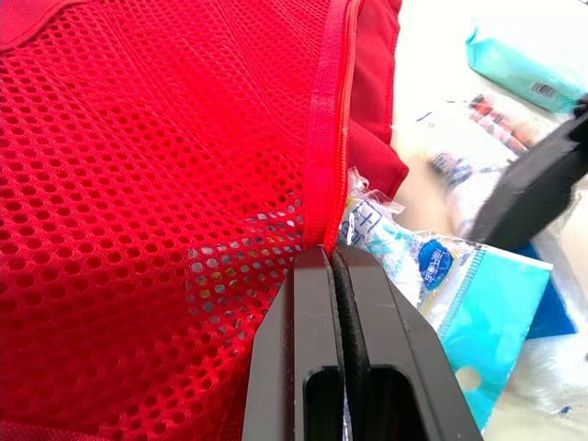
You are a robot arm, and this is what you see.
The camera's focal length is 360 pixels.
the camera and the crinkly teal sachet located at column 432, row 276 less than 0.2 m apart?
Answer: Yes
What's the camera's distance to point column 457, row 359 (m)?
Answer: 0.097 m
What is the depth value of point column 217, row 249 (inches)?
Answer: 3.7 in
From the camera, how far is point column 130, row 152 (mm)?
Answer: 104 mm
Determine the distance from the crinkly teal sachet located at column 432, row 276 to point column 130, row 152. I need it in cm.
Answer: 9.4 cm
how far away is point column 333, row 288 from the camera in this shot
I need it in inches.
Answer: 2.9 in
